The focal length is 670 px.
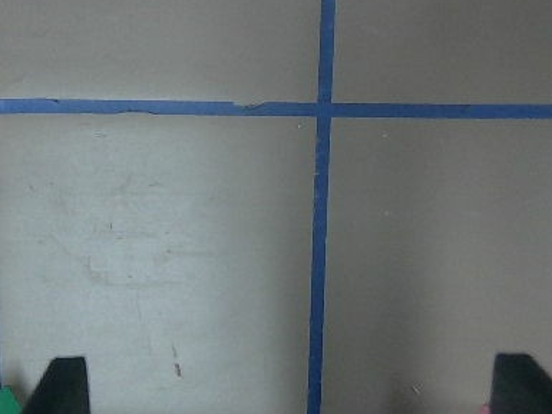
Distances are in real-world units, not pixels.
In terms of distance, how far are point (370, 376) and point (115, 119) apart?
0.26 m

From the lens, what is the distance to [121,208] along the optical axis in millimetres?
476

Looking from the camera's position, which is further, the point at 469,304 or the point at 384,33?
the point at 469,304

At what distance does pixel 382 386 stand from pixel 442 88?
0.22m

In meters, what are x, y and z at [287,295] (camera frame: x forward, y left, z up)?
(0.490, -0.008, -0.065)

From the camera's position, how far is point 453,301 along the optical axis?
49.6 centimetres

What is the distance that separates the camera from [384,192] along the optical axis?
482mm

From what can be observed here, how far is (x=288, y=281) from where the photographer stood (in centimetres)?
48.9

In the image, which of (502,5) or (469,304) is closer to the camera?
(502,5)

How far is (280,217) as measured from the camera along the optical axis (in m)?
0.48

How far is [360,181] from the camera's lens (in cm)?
48.0

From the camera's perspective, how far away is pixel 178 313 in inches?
19.23

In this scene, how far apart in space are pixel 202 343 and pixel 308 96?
19.5cm

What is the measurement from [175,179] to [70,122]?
0.08m

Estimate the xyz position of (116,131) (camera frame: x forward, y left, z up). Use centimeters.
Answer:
(46.7, 11.2, 5.4)

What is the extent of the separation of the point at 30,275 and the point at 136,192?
10.0cm

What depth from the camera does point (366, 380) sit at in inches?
19.76

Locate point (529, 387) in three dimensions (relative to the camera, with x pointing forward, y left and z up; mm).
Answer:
(129, -48, -34)

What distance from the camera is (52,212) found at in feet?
1.55

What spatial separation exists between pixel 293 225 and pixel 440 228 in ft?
0.35
